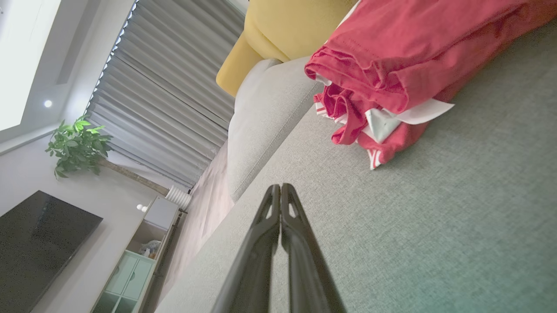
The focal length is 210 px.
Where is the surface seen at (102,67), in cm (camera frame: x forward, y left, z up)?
(294.2, 249.9, 151.8)

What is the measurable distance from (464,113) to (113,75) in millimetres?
4117

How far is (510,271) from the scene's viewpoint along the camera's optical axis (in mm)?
95

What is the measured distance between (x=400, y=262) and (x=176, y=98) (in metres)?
3.812

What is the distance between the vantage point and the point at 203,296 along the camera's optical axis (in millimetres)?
314

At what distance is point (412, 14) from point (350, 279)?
19.1 cm

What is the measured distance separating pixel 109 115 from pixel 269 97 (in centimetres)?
369.0

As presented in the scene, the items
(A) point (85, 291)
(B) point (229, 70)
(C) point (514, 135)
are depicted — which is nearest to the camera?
(C) point (514, 135)

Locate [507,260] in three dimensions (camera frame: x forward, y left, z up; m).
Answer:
(0.097, -0.110, -0.042)

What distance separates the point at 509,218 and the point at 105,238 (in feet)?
10.185

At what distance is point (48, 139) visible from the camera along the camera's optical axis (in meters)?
2.783

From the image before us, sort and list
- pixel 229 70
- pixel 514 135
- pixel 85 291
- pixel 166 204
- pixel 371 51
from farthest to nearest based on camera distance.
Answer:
pixel 166 204, pixel 229 70, pixel 85 291, pixel 371 51, pixel 514 135

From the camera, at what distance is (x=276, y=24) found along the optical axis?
3.074 feet

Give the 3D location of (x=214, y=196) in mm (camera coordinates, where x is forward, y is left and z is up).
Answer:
(2273, 684, -240)

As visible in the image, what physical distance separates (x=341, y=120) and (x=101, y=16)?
3988mm

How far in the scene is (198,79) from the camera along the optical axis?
10.667 feet

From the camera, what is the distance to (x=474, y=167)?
0.126 metres

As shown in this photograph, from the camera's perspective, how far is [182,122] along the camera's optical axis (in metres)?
3.497

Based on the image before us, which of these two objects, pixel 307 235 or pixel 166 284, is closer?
pixel 307 235

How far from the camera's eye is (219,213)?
1.800 meters

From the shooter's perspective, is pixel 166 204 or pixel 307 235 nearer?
pixel 307 235

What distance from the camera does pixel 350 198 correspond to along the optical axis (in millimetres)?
188

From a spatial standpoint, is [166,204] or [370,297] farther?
[166,204]
